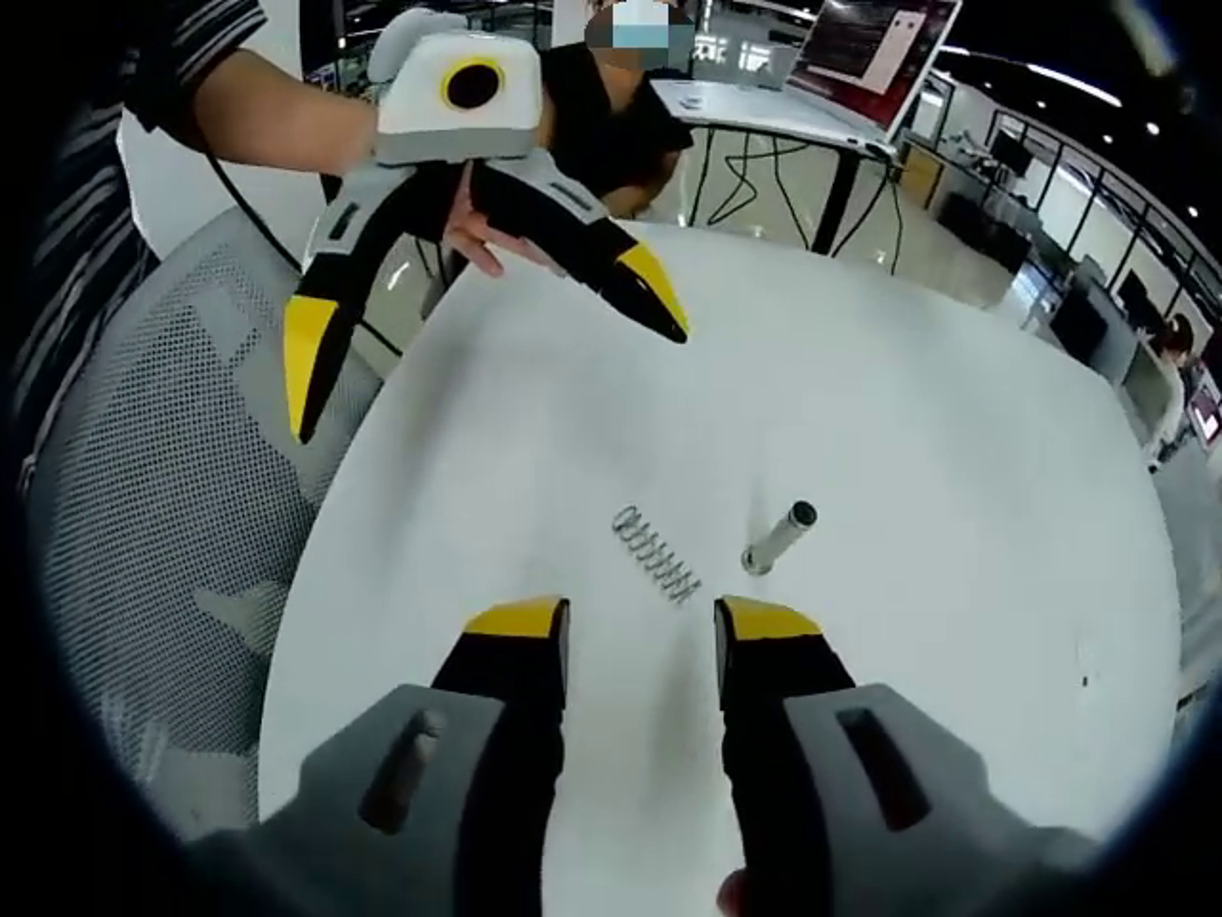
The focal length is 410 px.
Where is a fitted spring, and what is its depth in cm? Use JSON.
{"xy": [676, 581], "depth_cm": 18.7}
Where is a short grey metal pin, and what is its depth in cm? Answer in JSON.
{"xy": [799, 520], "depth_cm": 14.4}
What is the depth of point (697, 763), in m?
0.133
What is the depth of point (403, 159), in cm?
12.1
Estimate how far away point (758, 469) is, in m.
0.232
